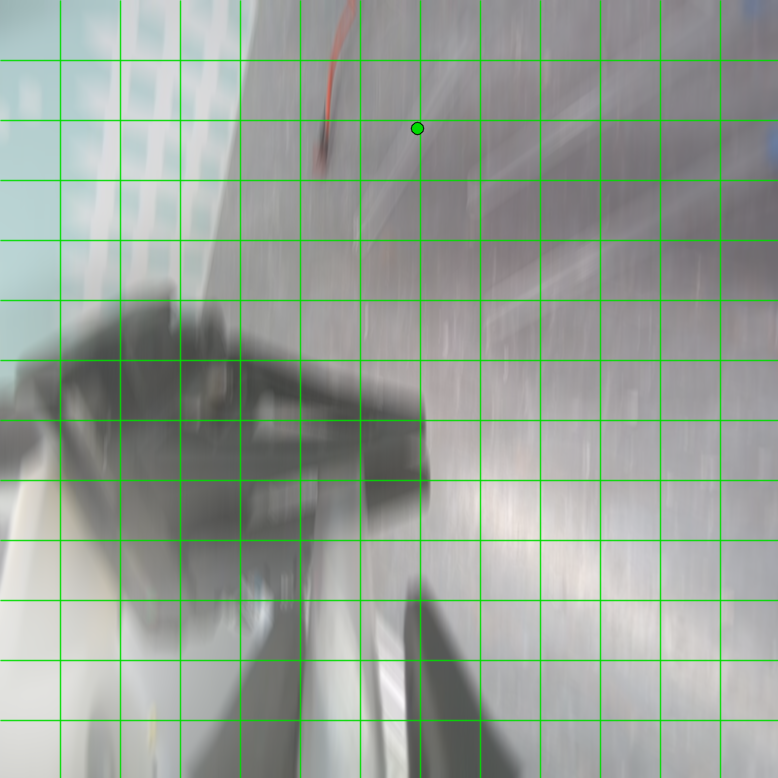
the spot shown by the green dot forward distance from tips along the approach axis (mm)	313
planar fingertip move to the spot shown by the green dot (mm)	48 to the right; 99 up
